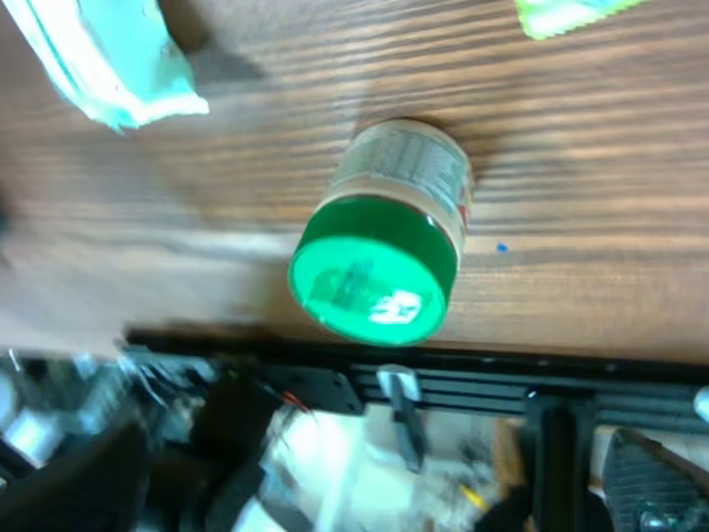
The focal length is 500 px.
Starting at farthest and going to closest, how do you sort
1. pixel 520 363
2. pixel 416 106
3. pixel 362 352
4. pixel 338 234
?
pixel 362 352, pixel 520 363, pixel 416 106, pixel 338 234

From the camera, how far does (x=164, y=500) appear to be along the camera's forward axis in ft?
1.062

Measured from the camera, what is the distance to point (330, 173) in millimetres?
268

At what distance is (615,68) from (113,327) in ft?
1.569

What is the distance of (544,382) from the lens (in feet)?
1.048

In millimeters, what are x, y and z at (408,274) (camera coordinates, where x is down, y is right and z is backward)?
(3, 20, -182)

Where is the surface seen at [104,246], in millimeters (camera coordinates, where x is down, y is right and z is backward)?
(-15, -192, -390)

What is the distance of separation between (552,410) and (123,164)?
318 mm

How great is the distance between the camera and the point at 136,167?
0.311 metres

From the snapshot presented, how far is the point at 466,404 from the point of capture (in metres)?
0.364

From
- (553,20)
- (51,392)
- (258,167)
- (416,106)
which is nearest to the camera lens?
(553,20)

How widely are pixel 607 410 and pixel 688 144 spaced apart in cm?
19.3

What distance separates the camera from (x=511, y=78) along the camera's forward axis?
201 mm

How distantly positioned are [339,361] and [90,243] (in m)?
0.214

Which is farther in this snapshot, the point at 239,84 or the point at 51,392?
the point at 51,392

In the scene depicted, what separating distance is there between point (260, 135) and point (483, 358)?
20.9 cm

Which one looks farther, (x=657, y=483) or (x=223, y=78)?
(x=223, y=78)

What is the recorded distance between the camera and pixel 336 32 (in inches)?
8.26

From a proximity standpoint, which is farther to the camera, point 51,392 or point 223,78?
point 51,392

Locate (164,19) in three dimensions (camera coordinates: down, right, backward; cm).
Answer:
(-11.3, -8.7, -22.9)

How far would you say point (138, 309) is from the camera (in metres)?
0.450

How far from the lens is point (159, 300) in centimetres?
42.7

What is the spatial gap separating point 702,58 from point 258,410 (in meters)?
0.346
